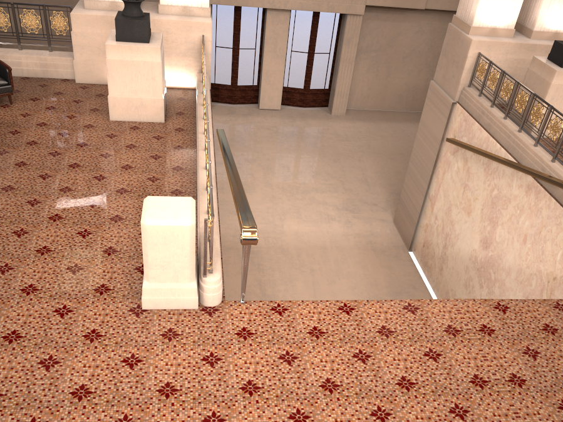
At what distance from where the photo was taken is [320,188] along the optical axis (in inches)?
496

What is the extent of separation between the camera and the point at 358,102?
1699cm

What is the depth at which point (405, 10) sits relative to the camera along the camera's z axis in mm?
15757

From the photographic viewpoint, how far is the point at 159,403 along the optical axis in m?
3.55

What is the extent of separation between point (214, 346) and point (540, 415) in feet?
7.81

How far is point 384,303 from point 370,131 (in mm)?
11506

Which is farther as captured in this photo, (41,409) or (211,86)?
(211,86)

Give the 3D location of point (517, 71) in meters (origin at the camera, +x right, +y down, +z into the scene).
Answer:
(3.76, -2.21, 9.16)

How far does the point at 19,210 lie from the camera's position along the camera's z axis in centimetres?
534

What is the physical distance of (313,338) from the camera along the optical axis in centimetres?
423

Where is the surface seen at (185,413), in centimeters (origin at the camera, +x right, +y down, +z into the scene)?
(-63, 133, 350)

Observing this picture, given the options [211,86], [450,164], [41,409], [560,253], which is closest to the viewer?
[41,409]

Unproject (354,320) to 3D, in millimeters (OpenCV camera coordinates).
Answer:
(600, 893, 4454)

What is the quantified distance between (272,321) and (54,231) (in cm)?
227

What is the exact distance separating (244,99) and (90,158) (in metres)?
10.3

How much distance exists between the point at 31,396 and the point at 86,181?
9.55 feet

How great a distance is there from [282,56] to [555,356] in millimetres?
12576

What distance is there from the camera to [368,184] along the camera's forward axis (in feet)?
42.6

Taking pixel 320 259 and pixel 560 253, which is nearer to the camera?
pixel 560 253

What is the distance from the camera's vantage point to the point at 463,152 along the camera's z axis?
8925 millimetres

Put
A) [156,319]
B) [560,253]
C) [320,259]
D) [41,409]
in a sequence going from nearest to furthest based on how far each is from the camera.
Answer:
[41,409] < [156,319] < [560,253] < [320,259]

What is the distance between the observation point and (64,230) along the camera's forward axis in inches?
202

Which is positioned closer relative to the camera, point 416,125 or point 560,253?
point 560,253
